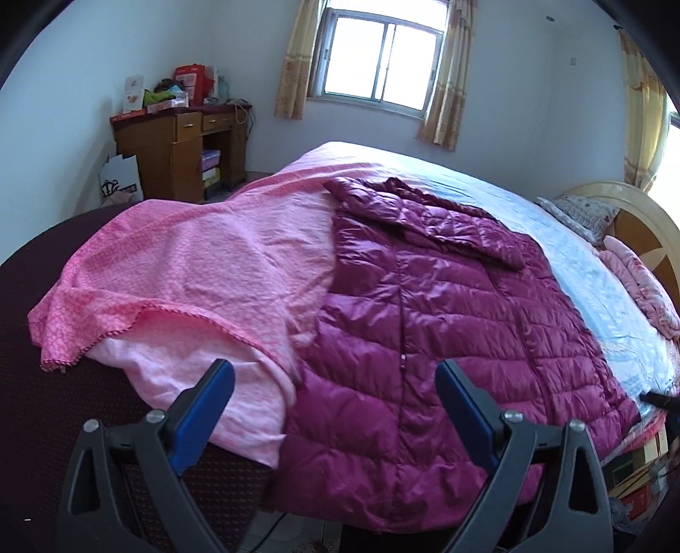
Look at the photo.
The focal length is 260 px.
- Point to the wooden desk.
- [177, 149]
- At which pixel can you see the pink sheet, and how far away, in millimeters?
- [205, 263], 230mm
- The spot at [400, 479] is how far from the camera? Roughly is fine.
- roughly 137mm
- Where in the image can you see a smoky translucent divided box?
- I can't tell, because I don't see any smoky translucent divided box.
